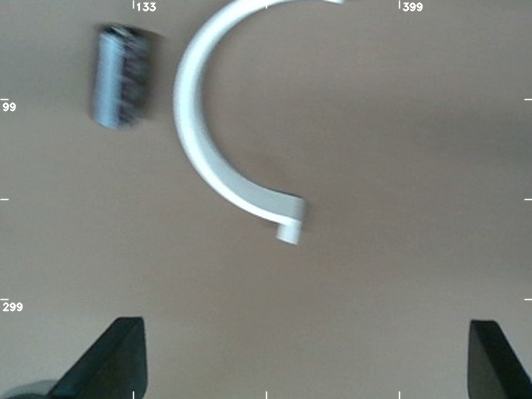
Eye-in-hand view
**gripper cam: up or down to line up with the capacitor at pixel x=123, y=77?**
up

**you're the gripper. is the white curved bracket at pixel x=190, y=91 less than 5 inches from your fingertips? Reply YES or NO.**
NO

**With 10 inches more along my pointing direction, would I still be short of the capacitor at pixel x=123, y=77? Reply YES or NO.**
NO

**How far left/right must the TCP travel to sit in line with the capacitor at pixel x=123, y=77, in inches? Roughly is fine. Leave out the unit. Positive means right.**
-5

